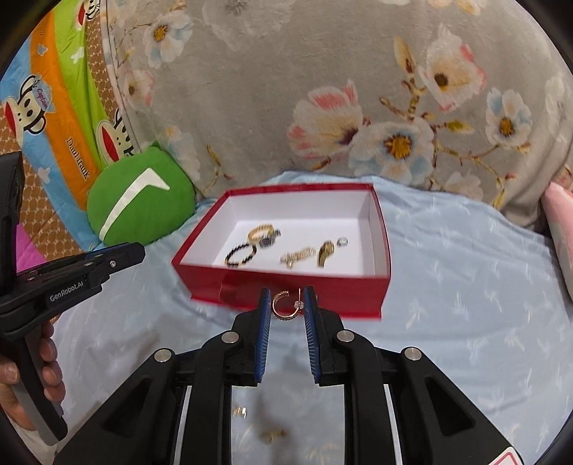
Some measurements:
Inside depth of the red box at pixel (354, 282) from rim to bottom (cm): 8.7
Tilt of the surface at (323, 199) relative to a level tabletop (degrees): 86
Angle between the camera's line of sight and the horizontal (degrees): 34
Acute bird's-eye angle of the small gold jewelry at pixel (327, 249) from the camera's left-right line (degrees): 53
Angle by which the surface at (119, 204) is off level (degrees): 60
